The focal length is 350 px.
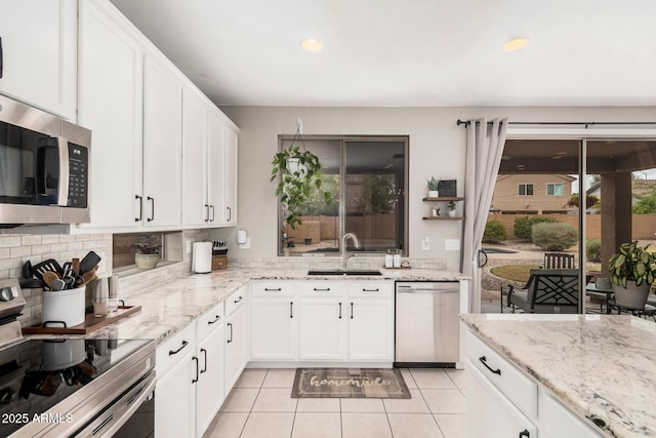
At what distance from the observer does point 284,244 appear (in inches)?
160

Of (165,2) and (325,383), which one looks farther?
(325,383)

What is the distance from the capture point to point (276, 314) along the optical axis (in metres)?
3.35

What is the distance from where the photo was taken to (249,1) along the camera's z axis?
209 centimetres

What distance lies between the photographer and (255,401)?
2.80 meters

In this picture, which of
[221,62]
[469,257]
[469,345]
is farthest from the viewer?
[469,257]

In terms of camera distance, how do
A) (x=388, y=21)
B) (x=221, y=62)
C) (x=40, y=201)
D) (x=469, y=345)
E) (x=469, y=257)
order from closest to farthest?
(x=40, y=201)
(x=469, y=345)
(x=388, y=21)
(x=221, y=62)
(x=469, y=257)

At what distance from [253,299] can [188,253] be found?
0.77 metres

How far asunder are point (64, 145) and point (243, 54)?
1.84m

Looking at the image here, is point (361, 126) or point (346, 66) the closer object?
point (346, 66)

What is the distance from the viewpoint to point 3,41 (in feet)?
3.66

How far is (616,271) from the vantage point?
3.96 meters

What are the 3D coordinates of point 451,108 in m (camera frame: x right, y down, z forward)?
(1.40, -1.26, 4.00)

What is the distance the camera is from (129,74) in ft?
6.08

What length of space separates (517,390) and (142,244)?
8.80 ft

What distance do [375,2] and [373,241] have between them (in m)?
2.55

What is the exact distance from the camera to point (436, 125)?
13.1 ft

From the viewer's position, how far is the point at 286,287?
3.36m

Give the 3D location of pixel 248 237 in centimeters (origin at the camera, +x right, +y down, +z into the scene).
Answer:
(-90, 21, 398)

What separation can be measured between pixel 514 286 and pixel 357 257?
1891mm

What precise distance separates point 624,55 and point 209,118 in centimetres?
339

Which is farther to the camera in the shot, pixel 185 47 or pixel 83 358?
pixel 185 47

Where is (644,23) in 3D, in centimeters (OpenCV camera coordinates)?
(206, -127, 229)
